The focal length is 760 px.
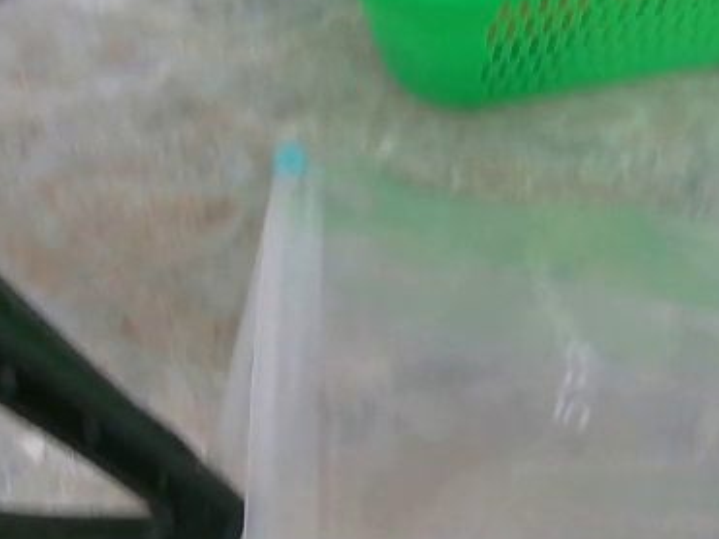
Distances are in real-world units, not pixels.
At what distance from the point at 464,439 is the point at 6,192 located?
0.746 feet

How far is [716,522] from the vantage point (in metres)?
0.244

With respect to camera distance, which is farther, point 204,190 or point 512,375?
point 204,190

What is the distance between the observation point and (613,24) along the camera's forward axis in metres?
0.295

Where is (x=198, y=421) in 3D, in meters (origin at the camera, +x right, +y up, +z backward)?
(-0.060, -0.057, -0.280)

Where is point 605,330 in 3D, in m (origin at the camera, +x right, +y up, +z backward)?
(0.094, -0.023, -0.285)

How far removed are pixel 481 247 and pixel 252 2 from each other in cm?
18.1

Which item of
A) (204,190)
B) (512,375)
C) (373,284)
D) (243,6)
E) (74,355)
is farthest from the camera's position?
(243,6)

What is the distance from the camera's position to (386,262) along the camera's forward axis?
309mm

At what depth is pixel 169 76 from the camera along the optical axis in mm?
372

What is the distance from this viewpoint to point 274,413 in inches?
10.99

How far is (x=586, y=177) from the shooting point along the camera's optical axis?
0.322 metres

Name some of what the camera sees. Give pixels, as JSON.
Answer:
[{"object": "clear zip-top bag", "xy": [582, 419]}]

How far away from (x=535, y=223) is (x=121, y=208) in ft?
0.578

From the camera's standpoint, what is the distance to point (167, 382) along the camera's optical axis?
290 mm

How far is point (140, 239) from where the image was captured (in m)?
0.325

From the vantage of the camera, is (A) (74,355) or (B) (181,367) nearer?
(A) (74,355)

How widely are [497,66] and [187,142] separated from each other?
0.460ft
